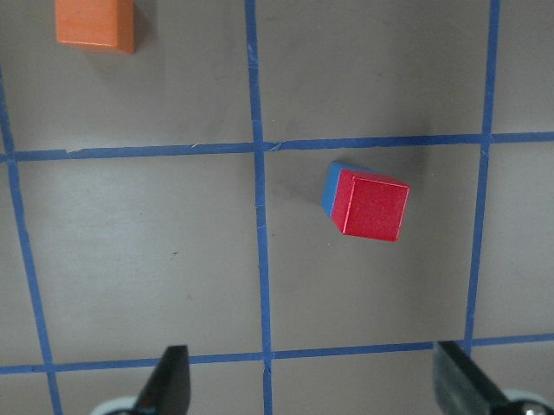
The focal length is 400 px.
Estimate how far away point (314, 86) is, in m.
0.396
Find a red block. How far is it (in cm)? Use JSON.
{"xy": [370, 199], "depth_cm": 32.6}
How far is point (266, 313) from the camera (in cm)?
45.0
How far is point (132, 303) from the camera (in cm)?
43.8
